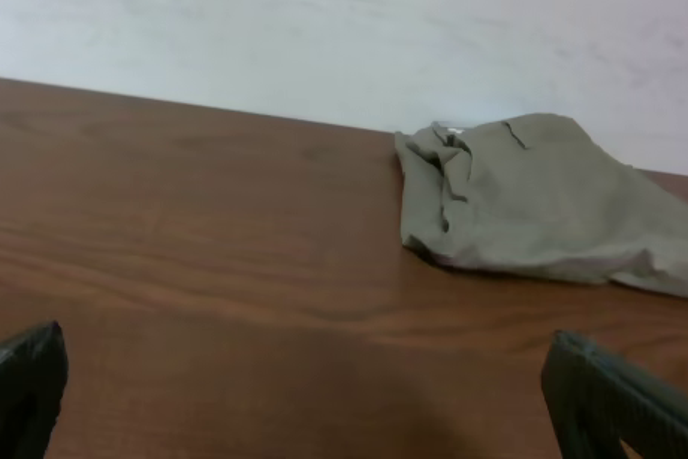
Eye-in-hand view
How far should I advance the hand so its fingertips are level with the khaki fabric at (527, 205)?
0.313 m
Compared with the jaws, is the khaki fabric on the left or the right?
right
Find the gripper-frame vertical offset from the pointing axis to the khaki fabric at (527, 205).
0.121 m down
